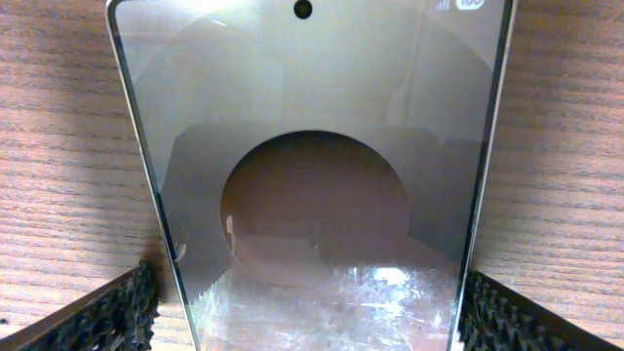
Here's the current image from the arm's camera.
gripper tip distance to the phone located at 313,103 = 6 centimetres
